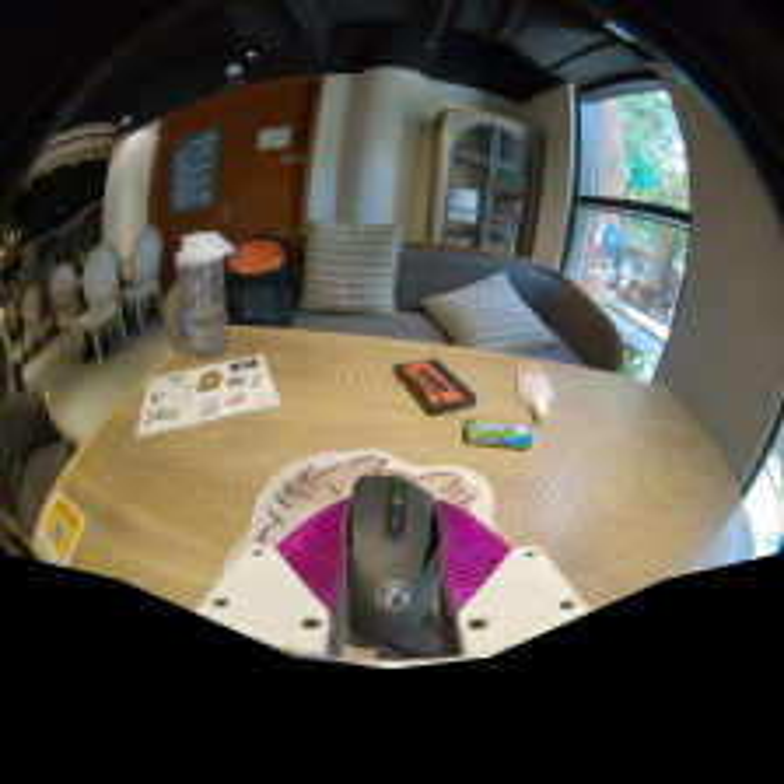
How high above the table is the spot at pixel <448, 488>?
Around 0.0 cm.

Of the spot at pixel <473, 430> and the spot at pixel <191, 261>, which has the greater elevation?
The spot at pixel <191, 261>.

